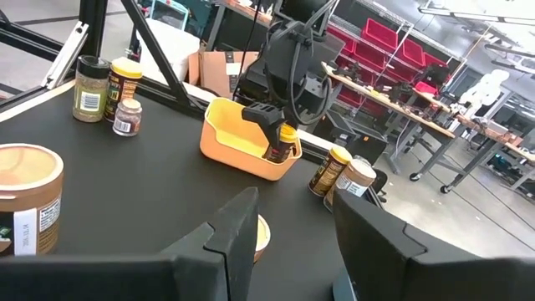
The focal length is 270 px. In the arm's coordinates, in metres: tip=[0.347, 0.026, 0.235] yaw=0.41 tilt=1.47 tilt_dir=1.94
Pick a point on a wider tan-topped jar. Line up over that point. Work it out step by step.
Wider tan-topped jar: pixel (30, 163)
Spot straight below the gripper: below the image
Offset right in the image: about -0.179 m
Offset up in the image: about 0.107 m
Image right, in the arm's axes = (cos(yaw), sin(yaw)) = (cos(0.41), sin(0.41)) = (0.917, 0.399)
Image up, in the arm's axes = (-sin(yaw), cos(yaw)) = (-0.399, 0.917)
Move = offset right * image right + offset up * image up = -0.179 * (0.917, 0.399) + 0.107 * (-0.399, 0.917) = (-0.207, 0.027) m
Target = tip + move = (0.347, 0.026) + (-0.207, 0.027) = (0.140, 0.053) m
Length of the move = sqrt((-0.207)^2 + 0.027^2) = 0.209 m
Lined up to begin with (within 0.02 m)? 0.209 >= 0.02, so no
